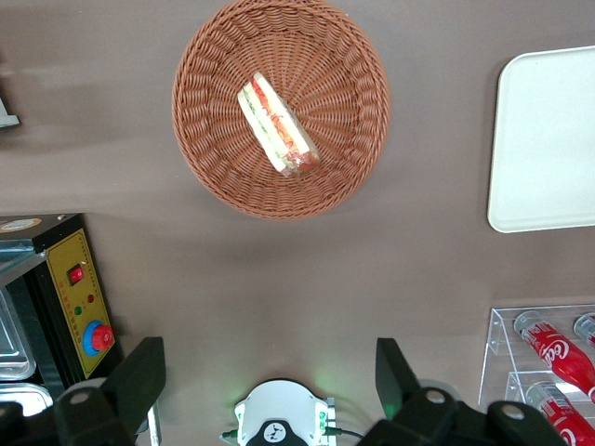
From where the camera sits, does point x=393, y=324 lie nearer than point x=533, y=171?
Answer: no
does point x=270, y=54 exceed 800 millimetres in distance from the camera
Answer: no
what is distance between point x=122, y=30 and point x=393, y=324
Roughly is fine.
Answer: ~641 millimetres
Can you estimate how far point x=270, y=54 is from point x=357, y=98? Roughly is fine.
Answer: ~136 millimetres
